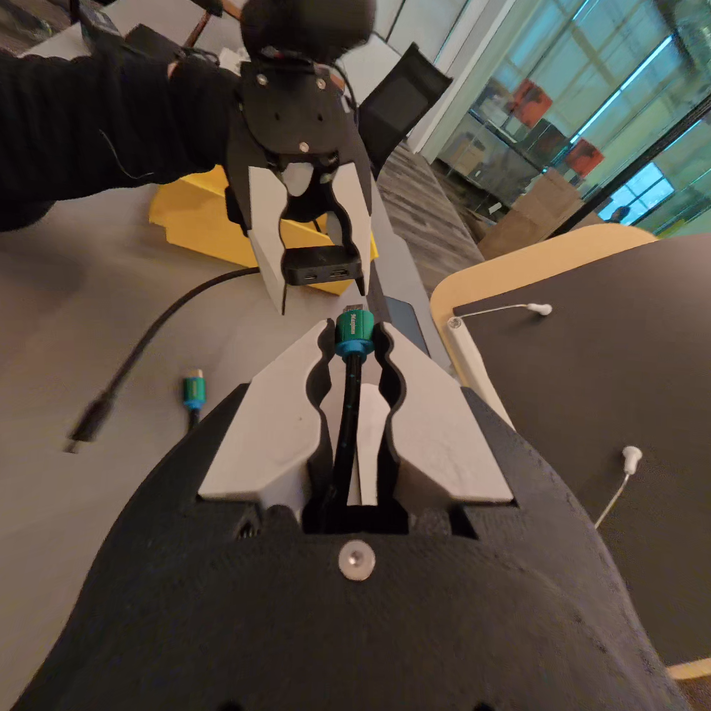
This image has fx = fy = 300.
What distance is the surface at (502, 50) from the camera at?
a. 260.9 cm
b. 178.4 cm
c. 381.6 cm
c
Compare the depth of the surface at (414, 386) and the surface at (44, 279); which is closer to the camera?
a. the surface at (414, 386)
b. the surface at (44, 279)
a
I need to know if the surface at (14, 60) is closer than 50 cm to the camera.
a. Yes
b. No
a
how much deeper in the frame is the surface at (608, 99) than the surface at (168, 179)
a. 829.8 cm
b. 398.3 cm
b
